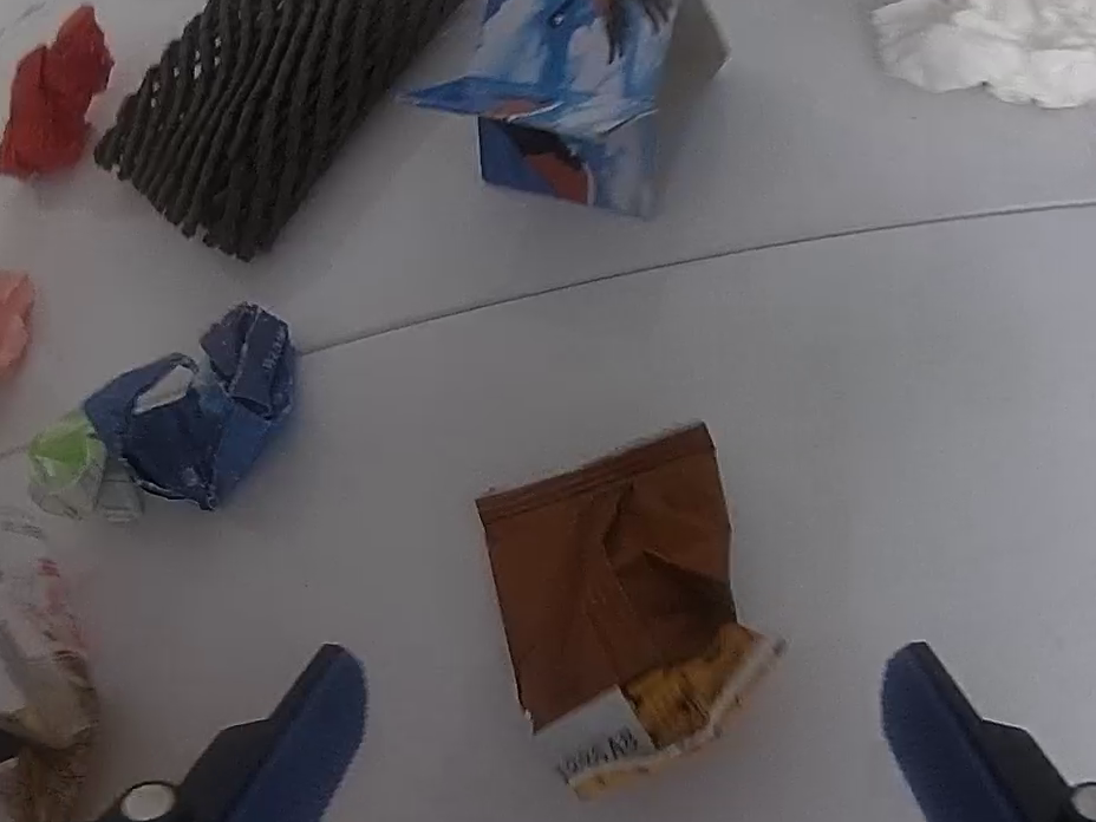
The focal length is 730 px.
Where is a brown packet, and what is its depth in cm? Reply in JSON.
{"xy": [633, 654], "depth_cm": 12.1}
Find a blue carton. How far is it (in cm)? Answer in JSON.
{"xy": [580, 84], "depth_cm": 14.9}
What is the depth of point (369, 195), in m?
0.186
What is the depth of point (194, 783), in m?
0.071
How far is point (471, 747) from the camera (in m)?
0.138
